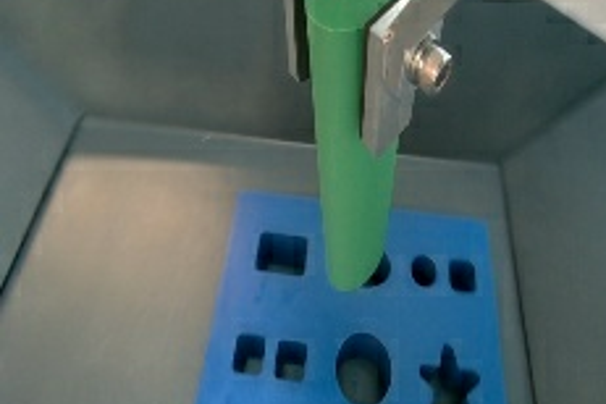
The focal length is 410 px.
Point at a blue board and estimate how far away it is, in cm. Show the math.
Position in the image: (392, 392)
Edges: (208, 350), (499, 350)
Apparent size = 499 − 208 = 291 px
True size ≈ 22.9 cm
Distance = focal length × true size ÷ apparent size = 410 × 22.9 ÷ 291 = 32.3 cm
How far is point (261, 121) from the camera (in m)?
0.46
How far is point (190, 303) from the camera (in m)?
0.39
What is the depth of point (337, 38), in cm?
12.1
